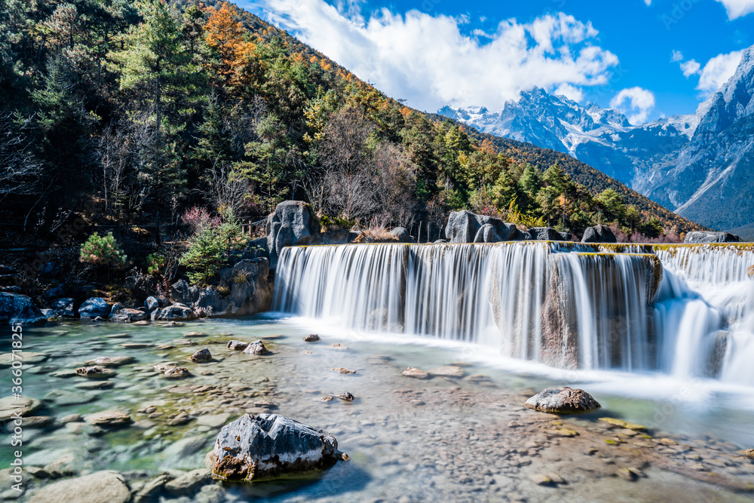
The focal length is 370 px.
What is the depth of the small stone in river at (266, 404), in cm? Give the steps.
Endpoints: (253, 403), (277, 405)
Actual size ≈ 36.4 cm
Apparent size = √((277 - 253)² + (405 - 403)²) = 24 px
Distance from the camera = focal length · actual size / apparent size = 370 · 36.4 / 24 = 561.2 cm
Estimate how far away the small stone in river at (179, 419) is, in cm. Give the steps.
Endpoints: (168, 425), (188, 414)
Actual size ≈ 30.7 cm
Apparent size = √((188 - 168)² + (425 - 414)²) = 23 px
Distance from the camera = focal length · actual size / apparent size = 370 · 30.7 / 23 = 493.9 cm
